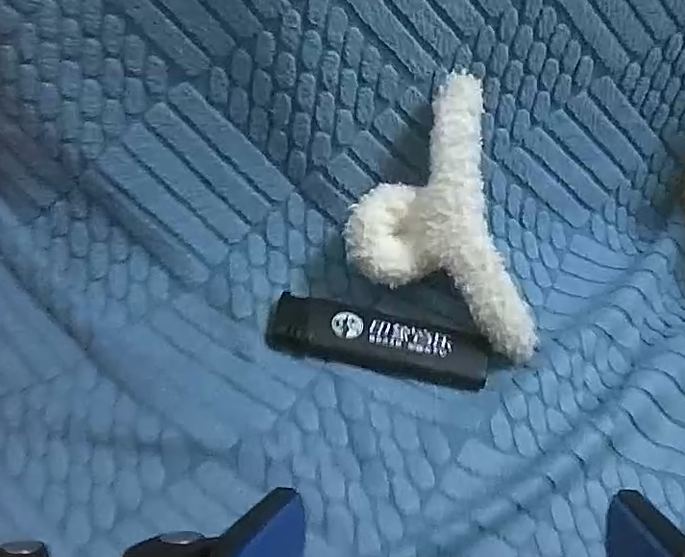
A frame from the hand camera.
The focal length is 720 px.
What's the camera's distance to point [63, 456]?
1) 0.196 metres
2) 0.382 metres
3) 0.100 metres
1)
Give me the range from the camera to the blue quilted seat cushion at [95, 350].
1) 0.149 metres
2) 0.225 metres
2)
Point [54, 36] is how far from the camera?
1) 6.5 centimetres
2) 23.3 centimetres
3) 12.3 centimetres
2)
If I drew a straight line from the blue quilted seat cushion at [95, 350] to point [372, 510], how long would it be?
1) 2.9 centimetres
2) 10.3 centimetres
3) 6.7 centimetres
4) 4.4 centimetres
2)
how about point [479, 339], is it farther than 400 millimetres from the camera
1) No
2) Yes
1)
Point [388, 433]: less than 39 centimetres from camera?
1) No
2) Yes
2)
